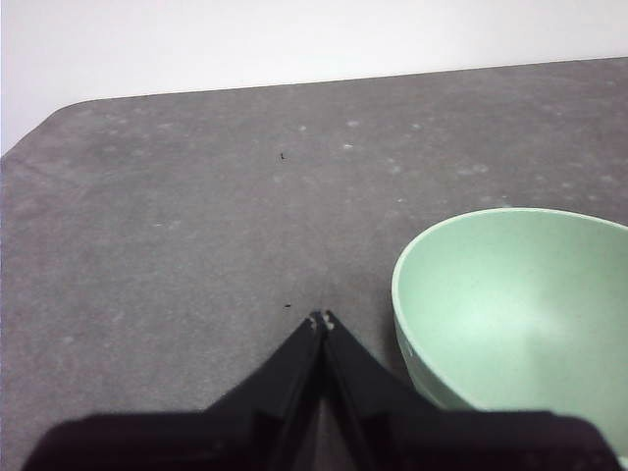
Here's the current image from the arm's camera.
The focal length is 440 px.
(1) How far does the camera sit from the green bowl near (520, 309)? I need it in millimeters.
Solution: 267 millimeters
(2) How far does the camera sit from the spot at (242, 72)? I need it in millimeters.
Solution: 740 millimeters
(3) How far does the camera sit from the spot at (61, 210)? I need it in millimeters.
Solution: 435 millimeters
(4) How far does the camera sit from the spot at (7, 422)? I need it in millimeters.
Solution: 244 millimeters
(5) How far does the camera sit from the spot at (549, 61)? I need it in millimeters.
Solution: 784 millimeters
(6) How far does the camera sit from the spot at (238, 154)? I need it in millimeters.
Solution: 525 millimeters
